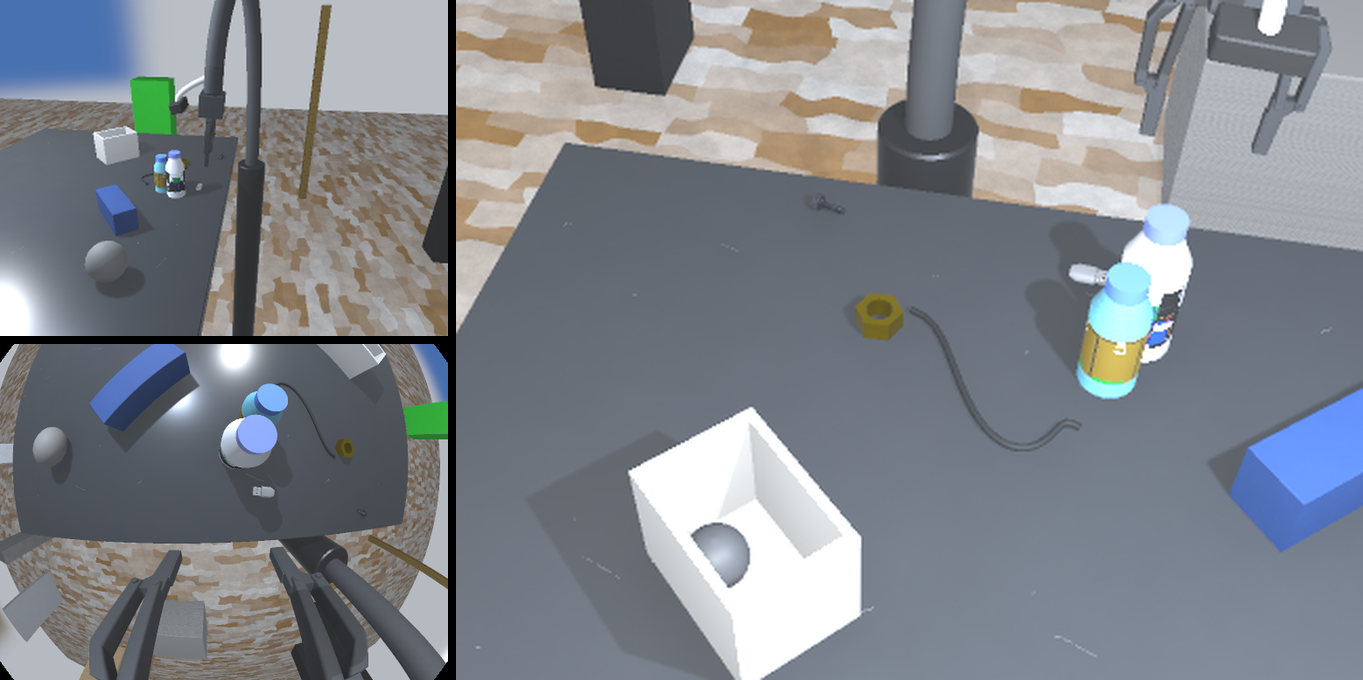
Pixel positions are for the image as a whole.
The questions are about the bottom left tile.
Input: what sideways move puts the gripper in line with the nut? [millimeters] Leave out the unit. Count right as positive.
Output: +224
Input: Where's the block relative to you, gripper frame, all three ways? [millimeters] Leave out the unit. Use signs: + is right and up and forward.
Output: -106, +180, +74
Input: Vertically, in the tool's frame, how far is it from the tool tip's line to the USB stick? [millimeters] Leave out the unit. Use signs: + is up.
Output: +28
